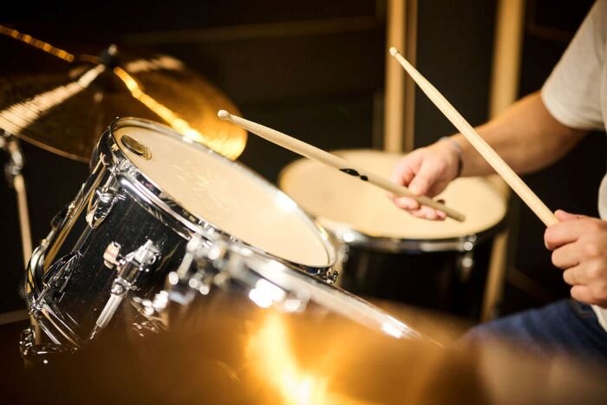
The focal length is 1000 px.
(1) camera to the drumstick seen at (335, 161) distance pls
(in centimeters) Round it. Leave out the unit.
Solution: 124
